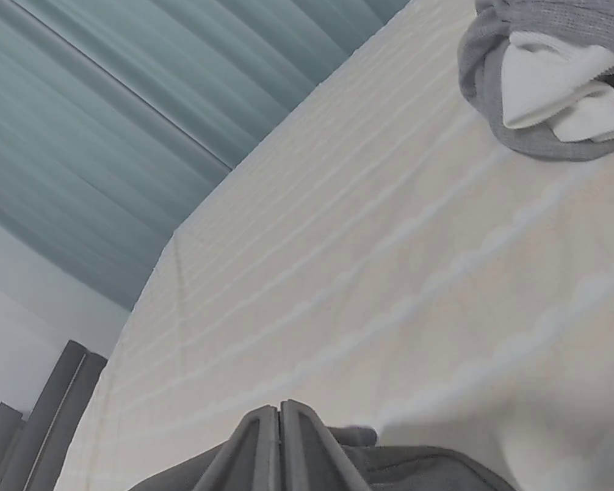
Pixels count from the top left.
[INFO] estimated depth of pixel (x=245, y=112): 1.326 m
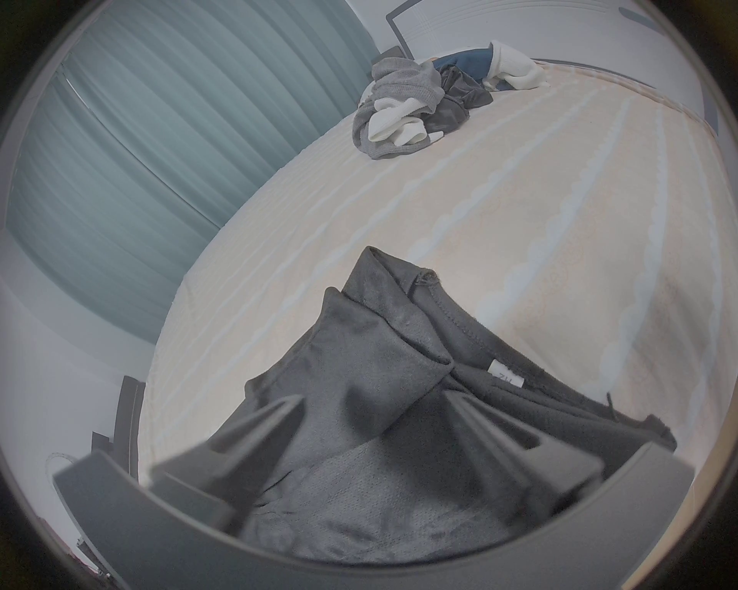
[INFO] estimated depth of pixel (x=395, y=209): 0.206 m
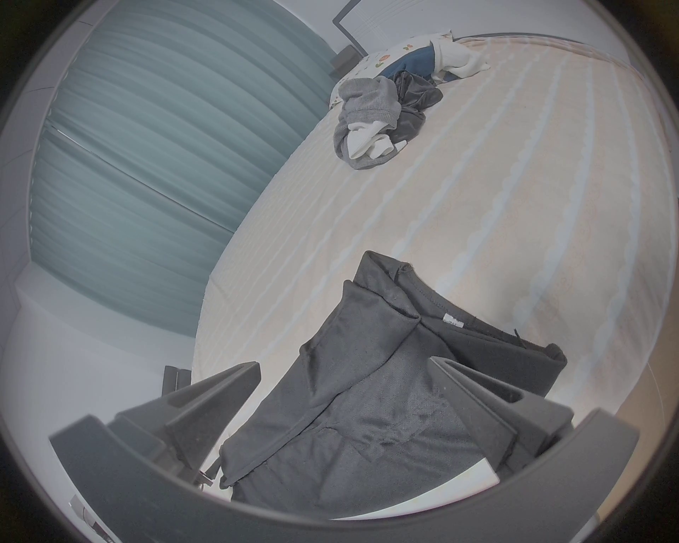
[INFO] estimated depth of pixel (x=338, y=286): 0.276 m
